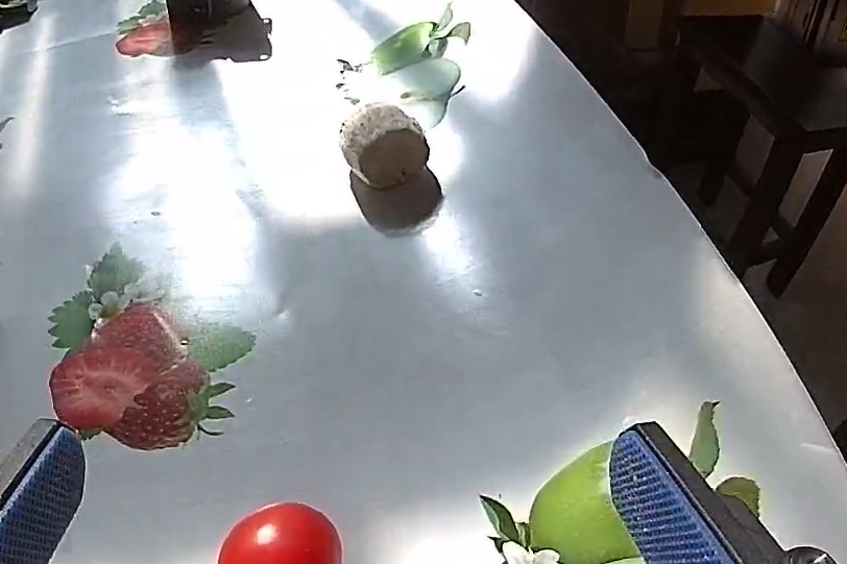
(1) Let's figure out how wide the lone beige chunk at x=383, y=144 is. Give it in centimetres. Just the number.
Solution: 3.6
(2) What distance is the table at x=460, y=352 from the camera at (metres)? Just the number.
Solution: 0.208
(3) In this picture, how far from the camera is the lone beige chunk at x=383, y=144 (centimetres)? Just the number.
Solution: 25.3
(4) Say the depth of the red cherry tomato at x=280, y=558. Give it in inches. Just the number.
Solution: 5.5
